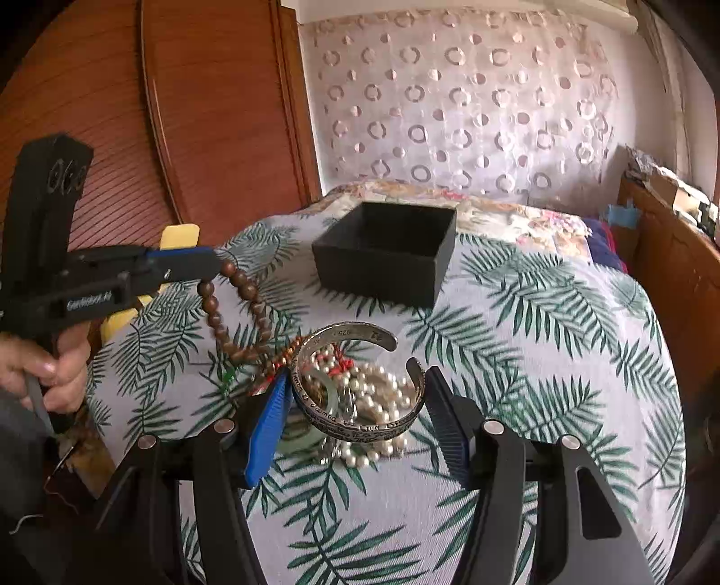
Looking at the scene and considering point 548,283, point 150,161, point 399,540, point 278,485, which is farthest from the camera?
point 150,161

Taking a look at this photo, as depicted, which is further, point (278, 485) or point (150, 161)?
point (150, 161)

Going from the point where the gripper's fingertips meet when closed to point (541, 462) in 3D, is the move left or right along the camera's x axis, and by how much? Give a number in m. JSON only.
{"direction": "right", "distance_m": 0.054}

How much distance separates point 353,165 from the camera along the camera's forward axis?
83.66 inches

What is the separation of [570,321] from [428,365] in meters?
0.161

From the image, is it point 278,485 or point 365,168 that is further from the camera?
point 365,168

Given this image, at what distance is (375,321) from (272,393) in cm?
17.1

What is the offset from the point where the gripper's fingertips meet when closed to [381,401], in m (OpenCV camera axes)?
(0.015, 0.033, 0.058)

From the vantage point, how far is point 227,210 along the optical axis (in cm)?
98.7

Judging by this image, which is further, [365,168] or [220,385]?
[365,168]

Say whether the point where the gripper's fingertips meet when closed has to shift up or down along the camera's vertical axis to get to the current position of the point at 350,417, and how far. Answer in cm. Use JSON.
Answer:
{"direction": "down", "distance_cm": 3.9}

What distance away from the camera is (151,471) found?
0.163 feet

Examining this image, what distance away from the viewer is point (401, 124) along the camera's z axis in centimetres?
174.9

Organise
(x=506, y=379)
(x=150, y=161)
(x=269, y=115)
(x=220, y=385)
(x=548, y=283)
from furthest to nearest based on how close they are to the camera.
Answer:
(x=269, y=115), (x=150, y=161), (x=548, y=283), (x=220, y=385), (x=506, y=379)

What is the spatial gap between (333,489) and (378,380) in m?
0.086

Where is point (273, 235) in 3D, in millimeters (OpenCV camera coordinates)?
(-145, -116, 449)

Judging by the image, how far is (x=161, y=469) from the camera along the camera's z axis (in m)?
0.055

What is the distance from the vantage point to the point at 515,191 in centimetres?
168.8

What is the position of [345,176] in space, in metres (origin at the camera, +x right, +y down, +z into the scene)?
(-0.112, -1.100, 2.219)

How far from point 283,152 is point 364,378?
1304 mm

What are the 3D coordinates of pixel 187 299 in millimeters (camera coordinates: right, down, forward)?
(-241, -6, 337)

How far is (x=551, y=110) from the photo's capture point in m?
1.171

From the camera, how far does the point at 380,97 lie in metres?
1.658

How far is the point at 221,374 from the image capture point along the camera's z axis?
0.755 ft

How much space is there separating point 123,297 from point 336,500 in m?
0.165

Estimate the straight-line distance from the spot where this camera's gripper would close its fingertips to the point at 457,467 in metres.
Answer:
0.067

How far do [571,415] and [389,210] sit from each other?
1.003ft
